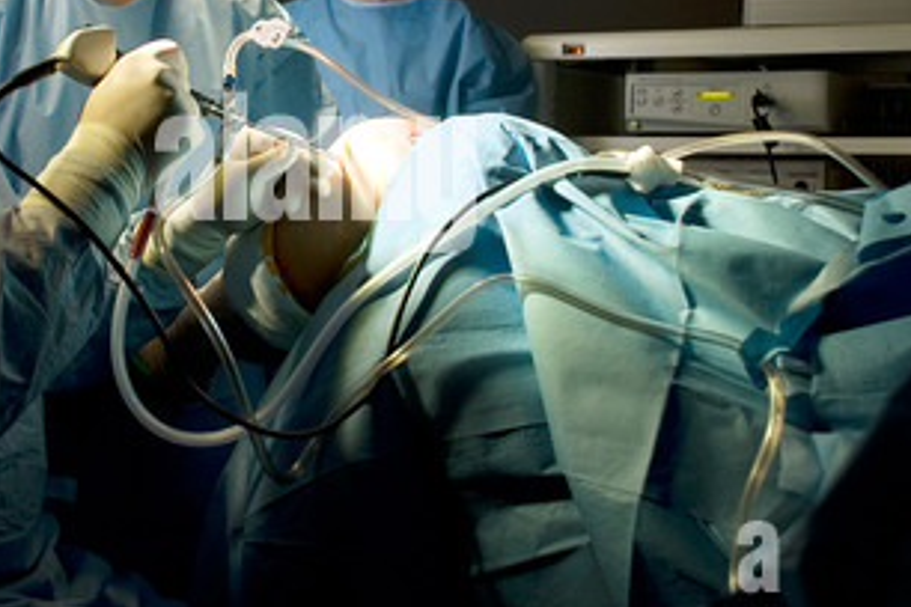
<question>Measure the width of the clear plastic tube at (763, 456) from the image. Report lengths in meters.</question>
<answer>0.01 metres.</answer>
